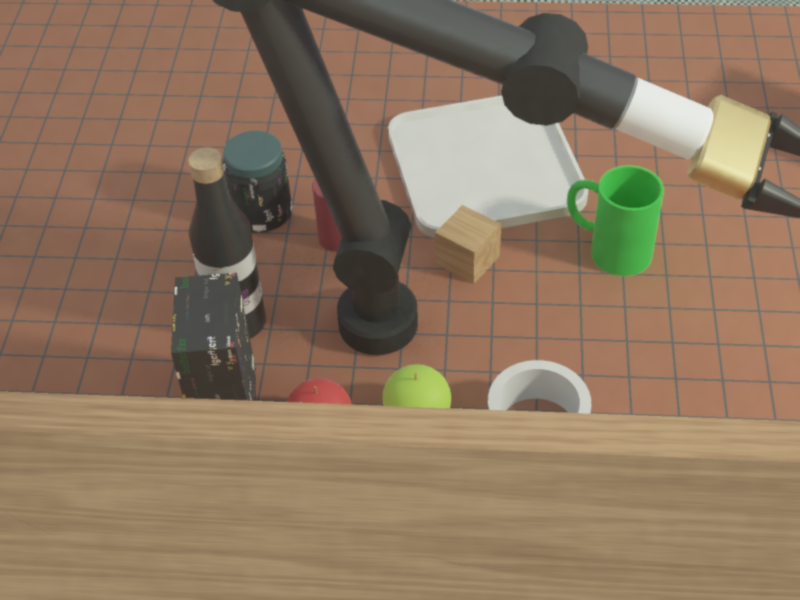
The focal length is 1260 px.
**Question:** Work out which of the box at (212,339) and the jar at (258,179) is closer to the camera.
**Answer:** The box

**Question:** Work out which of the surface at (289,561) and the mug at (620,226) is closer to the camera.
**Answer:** The surface at (289,561)

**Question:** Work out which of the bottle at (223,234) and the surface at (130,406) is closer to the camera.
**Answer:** The surface at (130,406)

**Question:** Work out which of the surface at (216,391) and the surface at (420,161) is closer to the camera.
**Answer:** The surface at (216,391)

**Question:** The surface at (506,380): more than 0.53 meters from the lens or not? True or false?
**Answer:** True

